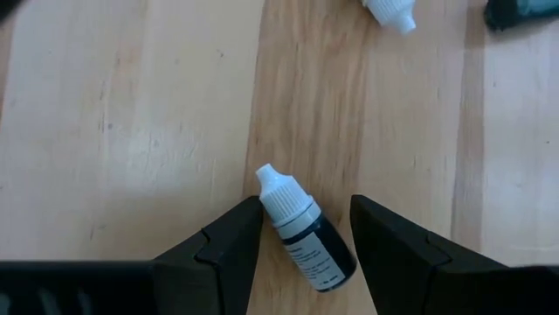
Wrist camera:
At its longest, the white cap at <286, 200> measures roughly 21 mm.
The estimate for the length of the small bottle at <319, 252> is 46 mm.
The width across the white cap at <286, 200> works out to 13 mm.
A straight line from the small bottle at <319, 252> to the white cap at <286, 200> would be 20 mm long.
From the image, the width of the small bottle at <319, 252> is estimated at 16 mm.
